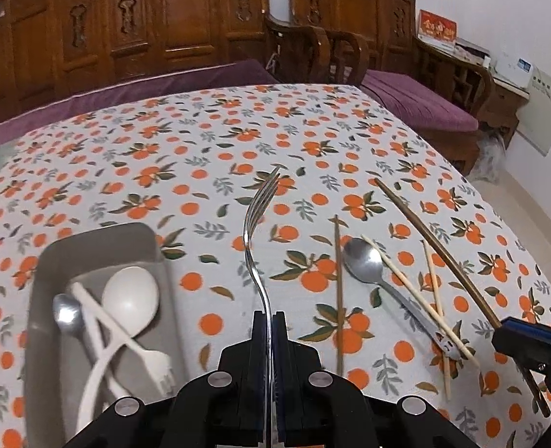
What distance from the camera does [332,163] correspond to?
1.418 feet

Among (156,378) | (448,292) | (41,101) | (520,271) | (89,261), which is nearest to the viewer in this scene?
(156,378)

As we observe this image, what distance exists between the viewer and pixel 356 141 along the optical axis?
0.494m

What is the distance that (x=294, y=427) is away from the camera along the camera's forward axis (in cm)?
6.2

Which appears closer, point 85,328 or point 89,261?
point 85,328

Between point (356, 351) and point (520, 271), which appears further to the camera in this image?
point (520, 271)

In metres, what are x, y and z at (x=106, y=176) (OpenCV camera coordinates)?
(-0.244, -0.073, 0.381)

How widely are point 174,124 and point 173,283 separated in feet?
1.111

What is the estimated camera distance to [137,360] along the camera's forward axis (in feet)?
0.688

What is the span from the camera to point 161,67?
105.7cm

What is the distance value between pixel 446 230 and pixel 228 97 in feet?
1.605

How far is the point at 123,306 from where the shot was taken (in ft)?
0.732

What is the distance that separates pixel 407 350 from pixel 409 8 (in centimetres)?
169.2

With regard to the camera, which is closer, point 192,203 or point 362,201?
point 192,203

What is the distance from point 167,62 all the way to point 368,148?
0.998 metres

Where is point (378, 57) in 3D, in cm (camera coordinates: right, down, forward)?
(52.2, -85.9, 129.1)

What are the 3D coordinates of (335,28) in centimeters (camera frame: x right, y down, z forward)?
(28.7, -92.6, 117.4)

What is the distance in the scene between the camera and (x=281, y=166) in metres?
0.415

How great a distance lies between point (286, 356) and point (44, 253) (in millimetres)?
251

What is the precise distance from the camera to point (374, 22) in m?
1.190

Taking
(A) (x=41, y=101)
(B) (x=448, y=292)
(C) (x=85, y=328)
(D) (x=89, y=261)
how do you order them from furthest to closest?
(A) (x=41, y=101) → (B) (x=448, y=292) → (D) (x=89, y=261) → (C) (x=85, y=328)

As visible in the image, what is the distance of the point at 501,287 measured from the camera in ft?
0.954

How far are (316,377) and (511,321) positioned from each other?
0.144 meters
